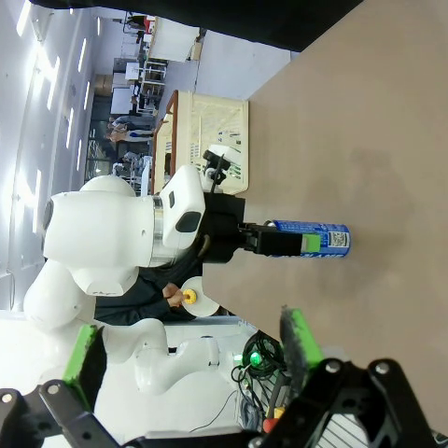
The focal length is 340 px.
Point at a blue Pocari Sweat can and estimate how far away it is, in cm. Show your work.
Position in the image: (325, 240)
Endpoints: (307, 257), (309, 222)
Apparent span = sqrt((309 - 307)^2 + (257 - 222)^2) = 35 px
True span ≈ 5.0 cm
Depth = focal length * true span / apparent span = 340 * 5.0 / 35 = 48.6 cm
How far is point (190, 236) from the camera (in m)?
0.369
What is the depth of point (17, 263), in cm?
351.0
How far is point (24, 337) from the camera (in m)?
1.218
